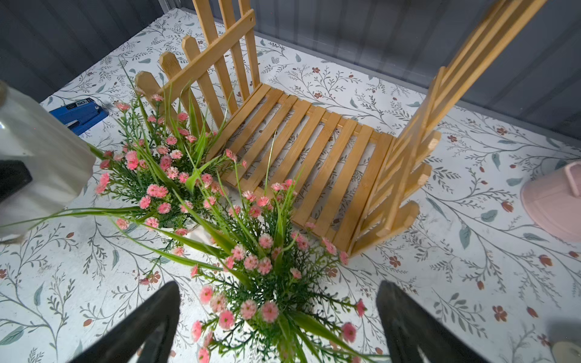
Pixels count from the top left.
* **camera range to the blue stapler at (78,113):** 395mm
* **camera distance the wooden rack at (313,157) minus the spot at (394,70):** -128mm
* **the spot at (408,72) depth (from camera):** 467mm
